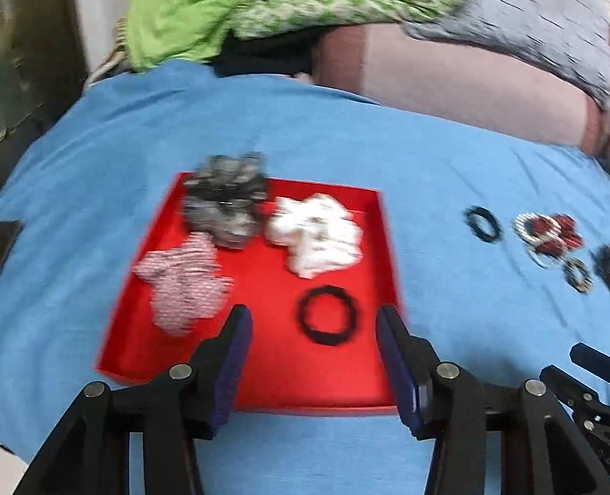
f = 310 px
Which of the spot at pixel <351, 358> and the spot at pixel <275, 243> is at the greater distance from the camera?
the spot at pixel <275, 243>
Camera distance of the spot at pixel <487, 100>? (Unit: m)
about 0.538 metres
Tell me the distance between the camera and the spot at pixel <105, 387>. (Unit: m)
about 0.067 metres
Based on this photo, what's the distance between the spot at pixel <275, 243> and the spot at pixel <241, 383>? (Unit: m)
about 0.137 metres
